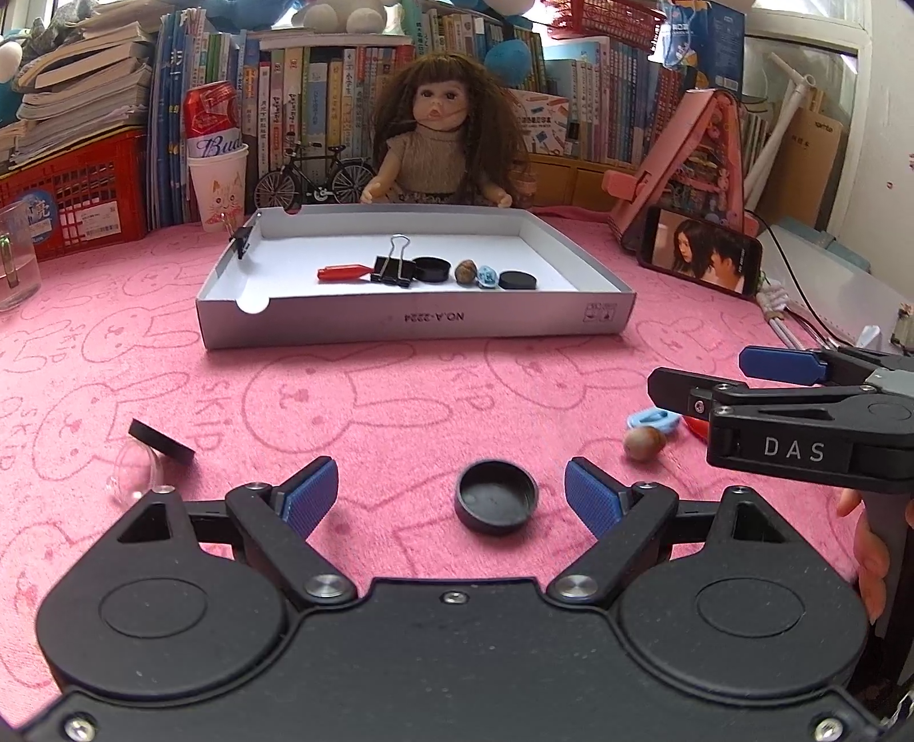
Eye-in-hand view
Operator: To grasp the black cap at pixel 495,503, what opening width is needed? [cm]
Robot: Around 3.3 cm across.
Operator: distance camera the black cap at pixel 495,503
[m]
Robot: Approximately 0.165 m.
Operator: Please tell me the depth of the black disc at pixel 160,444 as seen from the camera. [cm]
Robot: That's 14.4 cm.
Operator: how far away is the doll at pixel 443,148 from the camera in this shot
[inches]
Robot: It's roughly 18.2 in from the lens.
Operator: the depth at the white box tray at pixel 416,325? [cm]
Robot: The white box tray at pixel 416,325 sits about 26.0 cm away.
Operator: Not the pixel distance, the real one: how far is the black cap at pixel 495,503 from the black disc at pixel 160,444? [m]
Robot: That's roughly 0.142 m.
